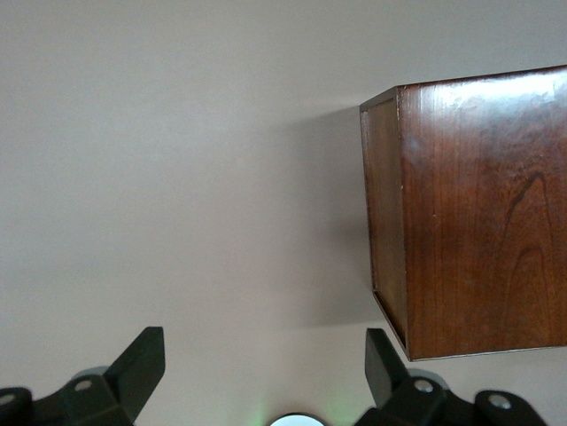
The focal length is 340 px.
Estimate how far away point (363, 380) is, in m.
0.694
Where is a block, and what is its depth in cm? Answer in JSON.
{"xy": [465, 154], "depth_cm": 39.1}
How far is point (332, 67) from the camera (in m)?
0.571
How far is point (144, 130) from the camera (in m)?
0.598
